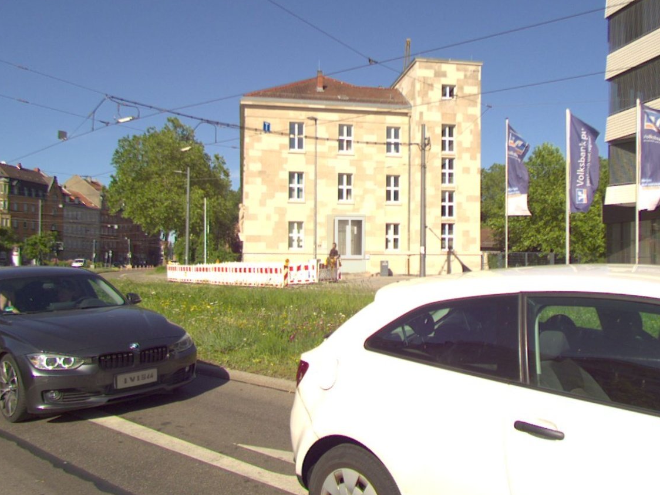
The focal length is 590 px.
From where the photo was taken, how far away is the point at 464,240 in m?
42.5

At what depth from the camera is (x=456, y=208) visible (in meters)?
42.5

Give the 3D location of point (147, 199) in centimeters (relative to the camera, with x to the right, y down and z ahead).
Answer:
(-1892, -476, 6115)

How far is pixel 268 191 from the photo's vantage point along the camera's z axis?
41.9 metres

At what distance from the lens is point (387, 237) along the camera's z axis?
43.4 meters

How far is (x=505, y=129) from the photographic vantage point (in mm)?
24425

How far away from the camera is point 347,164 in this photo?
42892mm

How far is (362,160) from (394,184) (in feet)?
12.1

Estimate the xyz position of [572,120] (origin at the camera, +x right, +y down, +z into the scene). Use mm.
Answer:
(9535, -4859, 22927)

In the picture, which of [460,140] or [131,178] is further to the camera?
[131,178]

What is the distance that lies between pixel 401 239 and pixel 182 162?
102 feet

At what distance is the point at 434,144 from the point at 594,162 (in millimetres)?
20147

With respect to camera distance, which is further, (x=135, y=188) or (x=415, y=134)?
(x=135, y=188)

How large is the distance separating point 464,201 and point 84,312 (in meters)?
38.6

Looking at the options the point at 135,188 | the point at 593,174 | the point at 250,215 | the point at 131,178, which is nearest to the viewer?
the point at 593,174

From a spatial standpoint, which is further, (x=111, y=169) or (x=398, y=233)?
(x=111, y=169)

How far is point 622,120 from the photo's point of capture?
3348 centimetres

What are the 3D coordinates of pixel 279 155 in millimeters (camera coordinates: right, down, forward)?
(-3667, -6432, 42107)

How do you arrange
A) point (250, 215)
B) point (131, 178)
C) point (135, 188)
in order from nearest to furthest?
point (250, 215) < point (135, 188) < point (131, 178)

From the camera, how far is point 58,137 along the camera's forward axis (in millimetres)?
21200

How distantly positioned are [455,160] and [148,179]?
124ft

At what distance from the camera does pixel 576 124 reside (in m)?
23.0

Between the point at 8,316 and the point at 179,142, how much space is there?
6591cm
